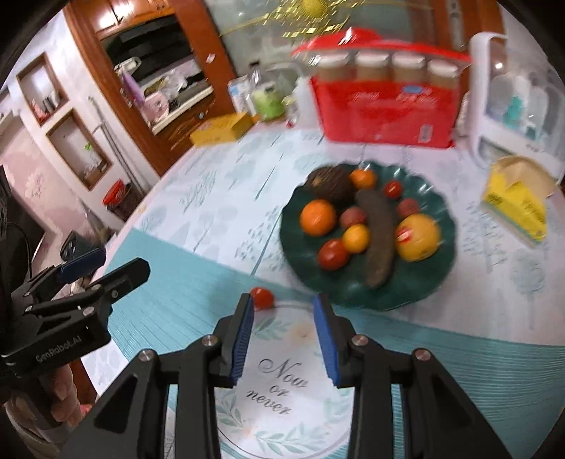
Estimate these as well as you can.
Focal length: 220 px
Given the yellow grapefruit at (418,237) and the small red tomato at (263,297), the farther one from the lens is the small red tomato.
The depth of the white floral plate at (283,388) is 7.7 inches.
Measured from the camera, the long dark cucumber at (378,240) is 8.8 inches away.
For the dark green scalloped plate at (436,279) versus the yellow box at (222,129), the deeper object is the yellow box.
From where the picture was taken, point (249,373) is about 8.4 inches away.
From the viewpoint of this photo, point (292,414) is 6.9 inches away.
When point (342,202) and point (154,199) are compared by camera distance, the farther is point (154,199).
